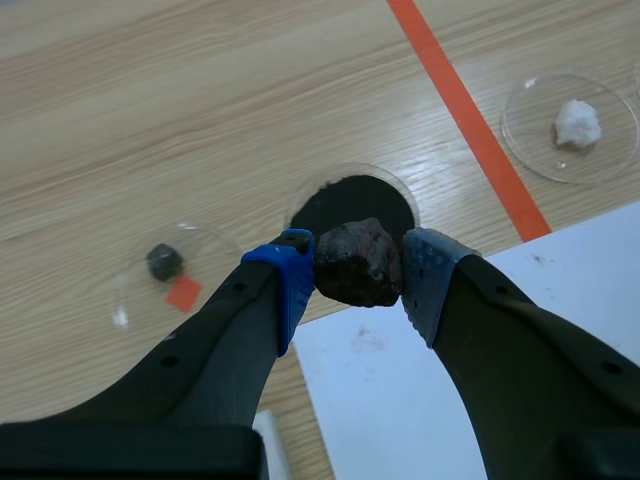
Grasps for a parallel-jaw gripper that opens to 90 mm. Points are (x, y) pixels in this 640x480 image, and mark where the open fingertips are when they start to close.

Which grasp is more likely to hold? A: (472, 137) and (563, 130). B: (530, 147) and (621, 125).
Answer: B

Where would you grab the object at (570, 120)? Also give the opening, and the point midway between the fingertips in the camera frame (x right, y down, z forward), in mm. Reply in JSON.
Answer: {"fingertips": [[542, 109], [611, 148]], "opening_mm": 52, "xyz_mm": [176, -83, 272]}

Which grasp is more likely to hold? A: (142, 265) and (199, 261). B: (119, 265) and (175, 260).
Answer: A

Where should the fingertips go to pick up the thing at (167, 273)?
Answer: [[147, 293], [187, 239]]

